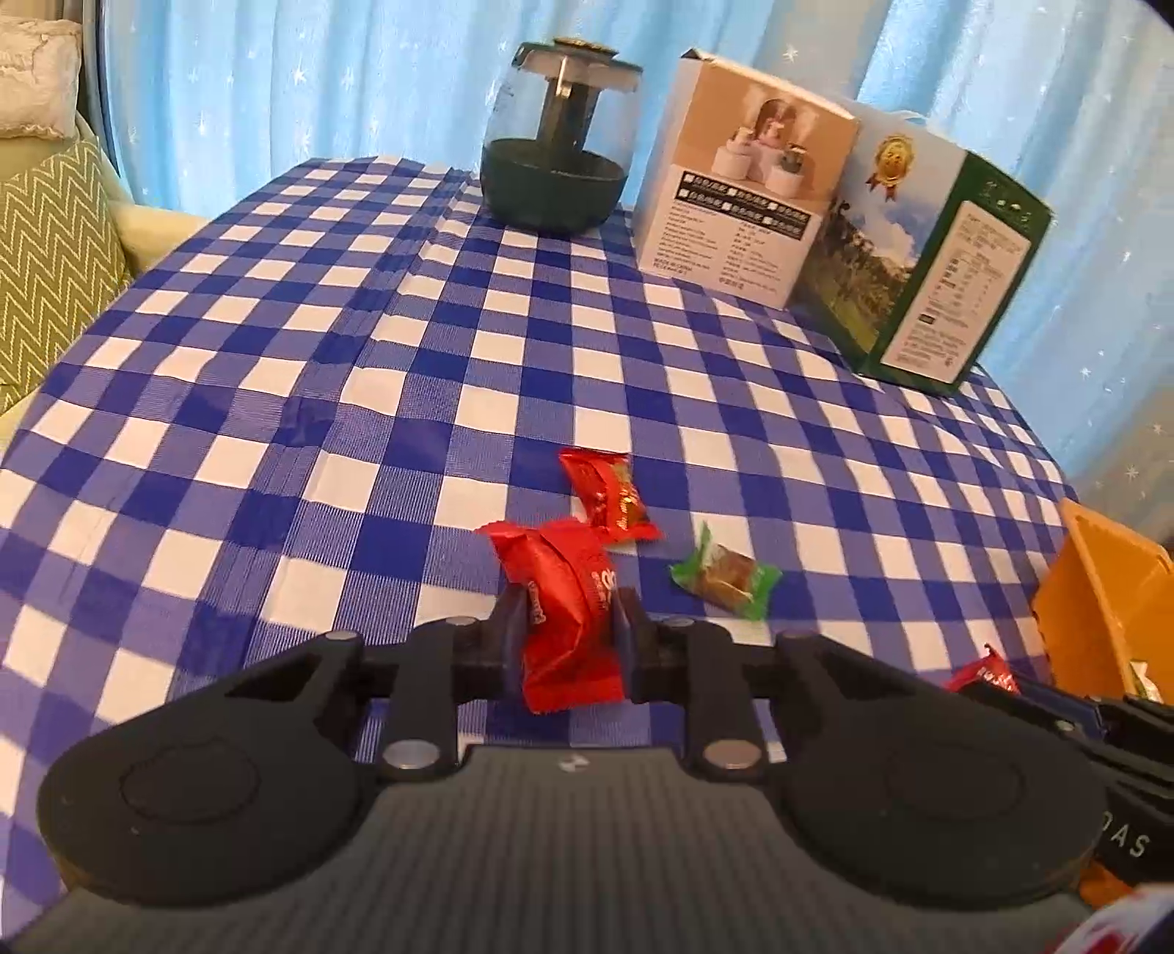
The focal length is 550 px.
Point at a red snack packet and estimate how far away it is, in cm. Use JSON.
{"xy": [560, 561], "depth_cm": 15.4}
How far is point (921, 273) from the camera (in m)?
0.321
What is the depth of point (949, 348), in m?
0.370
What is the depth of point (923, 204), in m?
0.299
